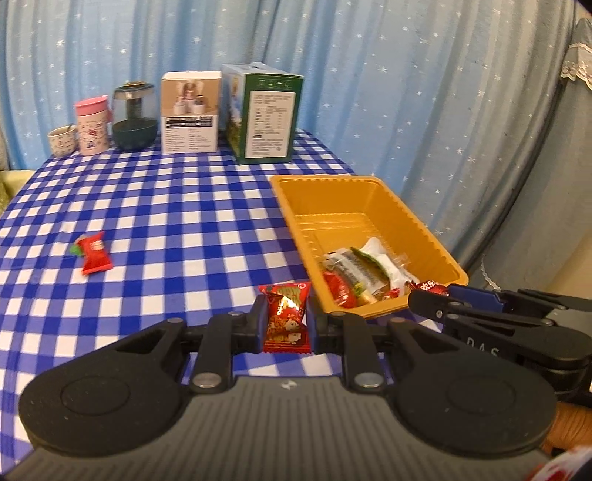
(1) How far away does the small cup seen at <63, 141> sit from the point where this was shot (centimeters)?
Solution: 49.8 centimeters.
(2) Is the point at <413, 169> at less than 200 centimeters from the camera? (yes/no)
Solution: Yes.
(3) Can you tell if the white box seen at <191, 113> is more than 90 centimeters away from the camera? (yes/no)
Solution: No.
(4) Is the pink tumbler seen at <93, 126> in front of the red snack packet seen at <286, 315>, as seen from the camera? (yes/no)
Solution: No.
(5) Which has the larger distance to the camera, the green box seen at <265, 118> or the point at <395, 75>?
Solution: The point at <395, 75>.
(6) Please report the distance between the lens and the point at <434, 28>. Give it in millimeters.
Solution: 650 millimeters.
